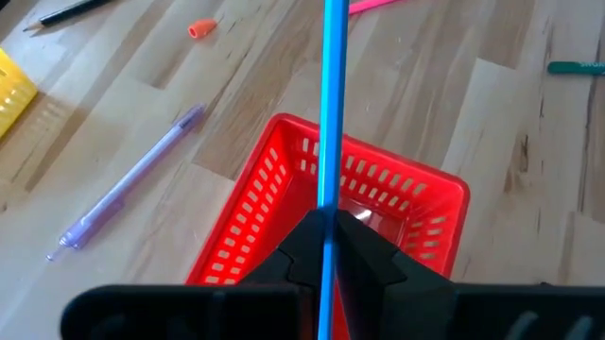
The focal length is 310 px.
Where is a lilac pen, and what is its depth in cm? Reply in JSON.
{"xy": [128, 179], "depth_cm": 22.0}
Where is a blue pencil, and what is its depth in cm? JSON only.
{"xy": [330, 112], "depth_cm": 9.3}
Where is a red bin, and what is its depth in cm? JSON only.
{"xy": [283, 204], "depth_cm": 20.8}
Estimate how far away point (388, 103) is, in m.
0.24
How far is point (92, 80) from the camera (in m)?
0.25
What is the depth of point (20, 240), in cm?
20.9
